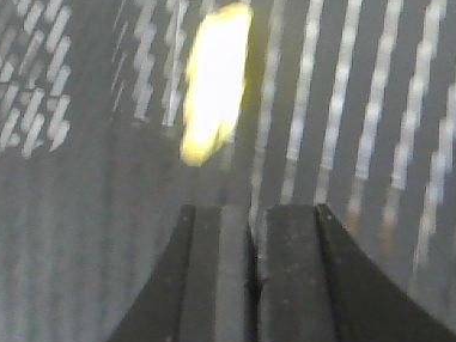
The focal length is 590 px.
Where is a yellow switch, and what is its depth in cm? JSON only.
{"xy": [217, 79], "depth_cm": 25.0}
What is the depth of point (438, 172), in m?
0.26
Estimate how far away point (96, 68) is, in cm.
30.5
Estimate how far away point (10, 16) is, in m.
0.32
